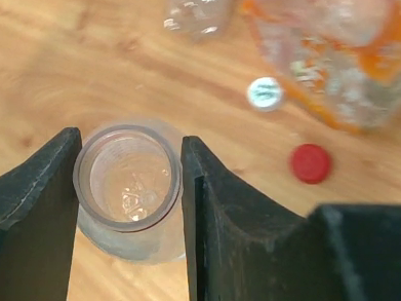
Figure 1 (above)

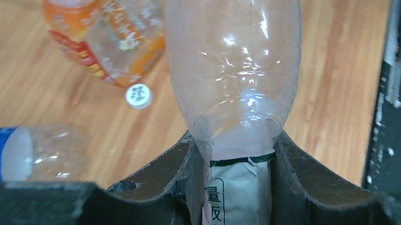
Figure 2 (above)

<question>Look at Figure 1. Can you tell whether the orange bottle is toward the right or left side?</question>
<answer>Right.</answer>
